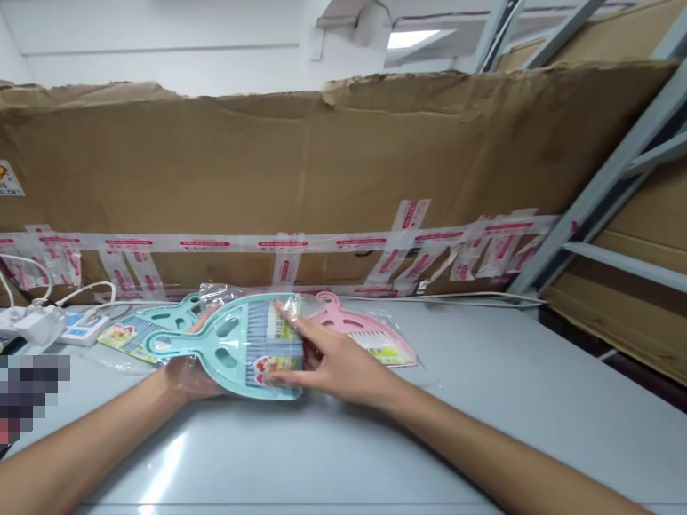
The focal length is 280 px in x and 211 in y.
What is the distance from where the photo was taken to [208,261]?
47.6 centimetres

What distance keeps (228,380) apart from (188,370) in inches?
1.97

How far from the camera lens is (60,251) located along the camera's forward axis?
1.242 ft

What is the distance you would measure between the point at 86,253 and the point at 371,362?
1.664 ft

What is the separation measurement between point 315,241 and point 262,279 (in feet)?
0.51

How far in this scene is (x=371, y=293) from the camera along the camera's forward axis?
2.170 ft

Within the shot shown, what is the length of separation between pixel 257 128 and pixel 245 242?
21.7 centimetres

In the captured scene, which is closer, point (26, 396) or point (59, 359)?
point (26, 396)

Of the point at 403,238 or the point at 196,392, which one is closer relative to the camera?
the point at 196,392

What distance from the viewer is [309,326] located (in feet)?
1.16

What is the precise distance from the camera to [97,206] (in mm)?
348

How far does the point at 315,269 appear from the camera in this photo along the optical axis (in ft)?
1.82

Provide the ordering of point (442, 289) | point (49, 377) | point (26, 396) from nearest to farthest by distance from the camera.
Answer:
point (26, 396) → point (49, 377) → point (442, 289)

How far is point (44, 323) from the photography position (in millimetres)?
322

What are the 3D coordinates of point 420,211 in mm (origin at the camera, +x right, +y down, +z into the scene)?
(111, -97, 523)

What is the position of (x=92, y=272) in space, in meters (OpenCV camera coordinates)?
(-0.474, 0.037, 0.427)

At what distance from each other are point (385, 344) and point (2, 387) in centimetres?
55.2

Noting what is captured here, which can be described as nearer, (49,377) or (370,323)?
(49,377)

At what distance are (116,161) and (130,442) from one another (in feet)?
1.51

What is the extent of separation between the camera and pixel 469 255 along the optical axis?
635mm

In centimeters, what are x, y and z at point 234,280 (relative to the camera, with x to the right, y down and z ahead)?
(-21.0, 6.1, 53.1)

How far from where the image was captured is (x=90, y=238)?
0.38m

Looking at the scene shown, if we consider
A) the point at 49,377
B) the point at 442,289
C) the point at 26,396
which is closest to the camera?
the point at 26,396
